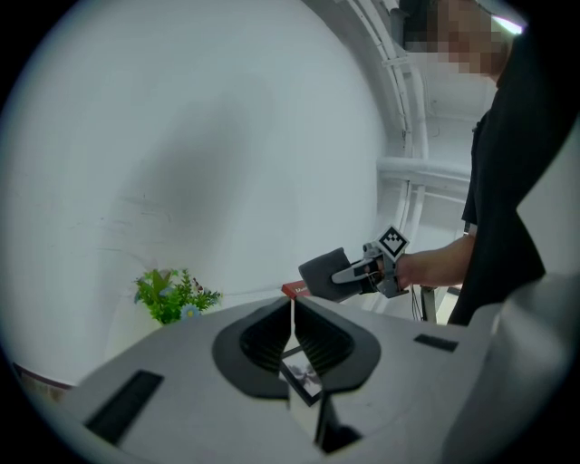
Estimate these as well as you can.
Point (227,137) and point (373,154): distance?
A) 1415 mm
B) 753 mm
A
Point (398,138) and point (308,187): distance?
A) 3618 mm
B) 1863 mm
B
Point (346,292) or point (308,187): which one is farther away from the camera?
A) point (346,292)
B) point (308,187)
B
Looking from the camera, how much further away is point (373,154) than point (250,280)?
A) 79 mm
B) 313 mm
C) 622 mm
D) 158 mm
C
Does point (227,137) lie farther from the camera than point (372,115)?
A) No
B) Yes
A
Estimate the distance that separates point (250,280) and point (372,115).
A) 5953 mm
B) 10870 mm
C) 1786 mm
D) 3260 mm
C
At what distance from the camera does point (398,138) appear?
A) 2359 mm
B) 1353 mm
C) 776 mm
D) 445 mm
B
